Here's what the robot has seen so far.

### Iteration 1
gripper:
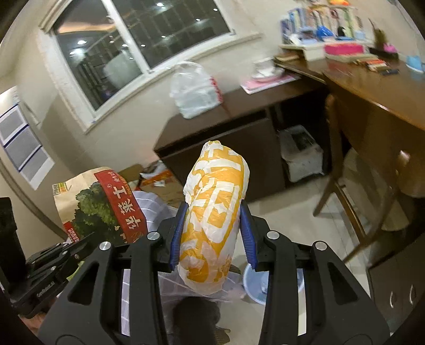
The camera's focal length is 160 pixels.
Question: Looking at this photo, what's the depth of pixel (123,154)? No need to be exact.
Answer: approx. 133 centimetres


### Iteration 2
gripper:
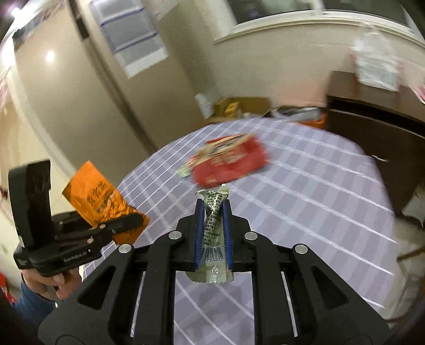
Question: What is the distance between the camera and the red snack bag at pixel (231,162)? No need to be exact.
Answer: approx. 27 centimetres


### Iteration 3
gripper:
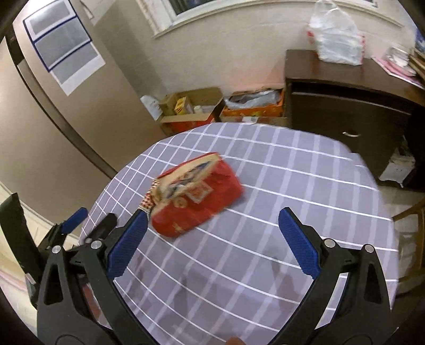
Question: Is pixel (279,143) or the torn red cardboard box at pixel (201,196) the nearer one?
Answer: the torn red cardboard box at pixel (201,196)

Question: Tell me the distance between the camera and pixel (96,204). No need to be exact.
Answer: approx. 30 centimetres

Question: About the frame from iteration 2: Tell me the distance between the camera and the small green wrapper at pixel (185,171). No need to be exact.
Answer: approx. 33 centimetres

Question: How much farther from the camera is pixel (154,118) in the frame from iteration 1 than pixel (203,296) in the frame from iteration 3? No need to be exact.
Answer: 98 centimetres

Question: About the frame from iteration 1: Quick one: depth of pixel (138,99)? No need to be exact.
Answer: approx. 102 centimetres

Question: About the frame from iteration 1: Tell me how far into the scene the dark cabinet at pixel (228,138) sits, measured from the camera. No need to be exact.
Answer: approx. 72 centimetres

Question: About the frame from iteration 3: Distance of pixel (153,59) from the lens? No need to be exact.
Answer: approx. 105 centimetres

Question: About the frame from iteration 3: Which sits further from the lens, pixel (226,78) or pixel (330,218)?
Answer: pixel (226,78)

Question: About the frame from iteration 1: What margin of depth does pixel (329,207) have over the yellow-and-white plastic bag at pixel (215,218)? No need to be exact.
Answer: approx. 68 centimetres

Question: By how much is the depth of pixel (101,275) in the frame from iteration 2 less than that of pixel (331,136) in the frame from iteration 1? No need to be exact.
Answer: 37 centimetres

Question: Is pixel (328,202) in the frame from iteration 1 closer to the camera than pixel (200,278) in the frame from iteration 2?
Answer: no

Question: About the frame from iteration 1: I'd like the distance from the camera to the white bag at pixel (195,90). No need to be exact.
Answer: approx. 79 centimetres

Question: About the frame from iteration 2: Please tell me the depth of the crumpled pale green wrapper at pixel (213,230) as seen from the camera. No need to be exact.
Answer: approx. 11 centimetres

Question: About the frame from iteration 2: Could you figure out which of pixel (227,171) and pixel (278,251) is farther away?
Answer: pixel (227,171)

